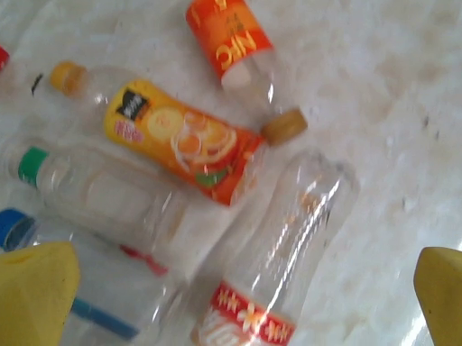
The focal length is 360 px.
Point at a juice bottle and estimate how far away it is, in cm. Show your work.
Location: (182, 134)
Endpoints: (139, 151), (167, 96)
Span in the image = √((167 − 139)² + (151 − 96)²) = 62 px
Actual span ≈ 5.1 cm
Depth = focal length × actual span / span in the image = 360 × 5.1 / 62 = 29.6 cm
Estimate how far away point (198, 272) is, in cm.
29.4
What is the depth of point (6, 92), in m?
0.364
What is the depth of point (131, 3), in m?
0.394
